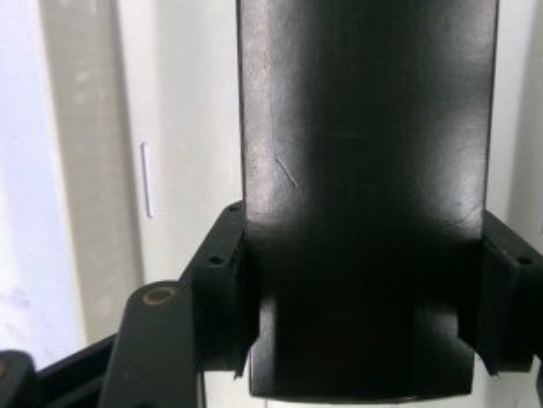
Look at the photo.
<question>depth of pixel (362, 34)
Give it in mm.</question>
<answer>~70 mm.</answer>
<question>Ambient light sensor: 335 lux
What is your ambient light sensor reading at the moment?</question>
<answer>335 lux</answer>
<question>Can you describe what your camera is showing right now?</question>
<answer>A glossy black object with a slightly curved lower edge fills the middle of the view, between the two dark jaws of my gripper. Its surface has some scratches and reflections. Behind it are pale, whitish surfaces, with a brighter area on the left.</answer>
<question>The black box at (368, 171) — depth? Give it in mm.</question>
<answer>~75 mm.</answer>
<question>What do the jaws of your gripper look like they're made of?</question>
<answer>Probably plastic</answer>
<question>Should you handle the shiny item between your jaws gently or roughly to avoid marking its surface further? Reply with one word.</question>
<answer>Gently</answer>
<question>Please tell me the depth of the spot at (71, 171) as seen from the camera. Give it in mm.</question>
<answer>~155 mm.</answer>
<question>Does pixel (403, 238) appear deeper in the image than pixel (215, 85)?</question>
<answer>No.</answer>
